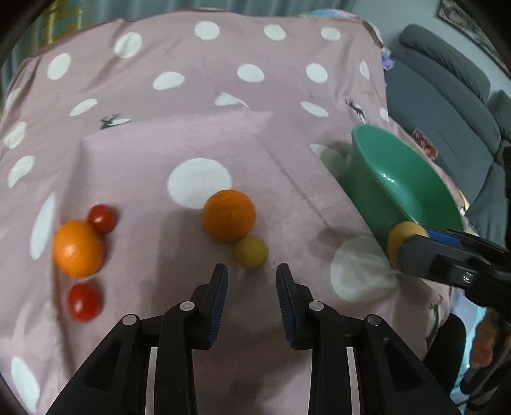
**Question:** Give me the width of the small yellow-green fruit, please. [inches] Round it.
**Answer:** 1 in

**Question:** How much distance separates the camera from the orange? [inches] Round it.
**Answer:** 6 in

